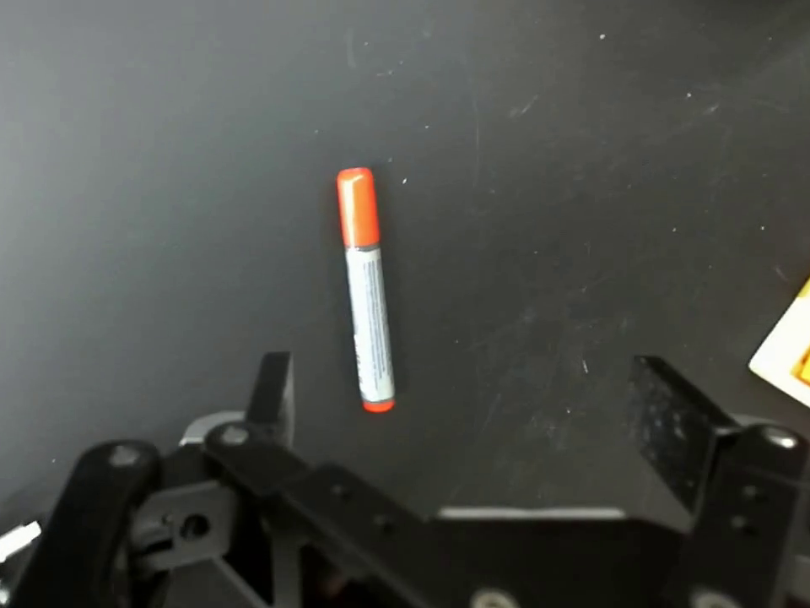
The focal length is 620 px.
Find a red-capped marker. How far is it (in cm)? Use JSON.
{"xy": [356, 178], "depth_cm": 30.0}
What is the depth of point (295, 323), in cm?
33.2
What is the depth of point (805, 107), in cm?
34.1
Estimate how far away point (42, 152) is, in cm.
28.8
